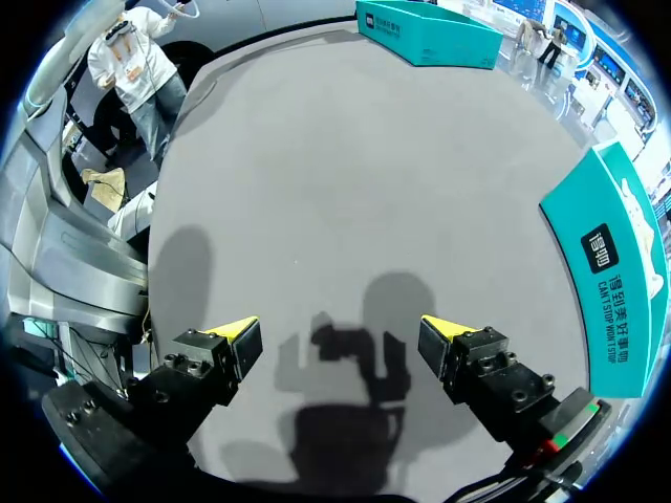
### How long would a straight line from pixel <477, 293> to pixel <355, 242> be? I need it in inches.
5.9 in

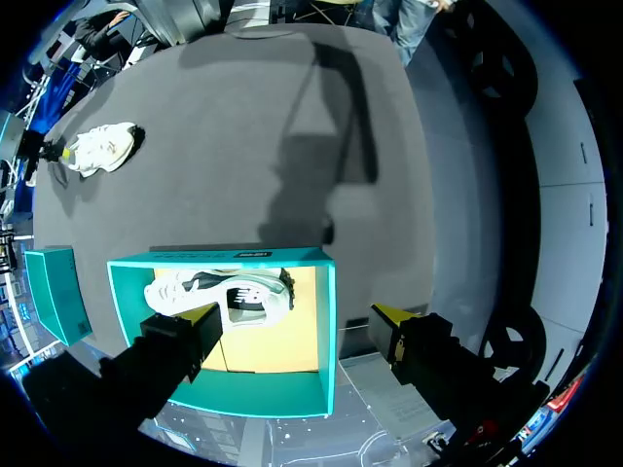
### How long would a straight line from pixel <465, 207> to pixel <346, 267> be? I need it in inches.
43.5 in

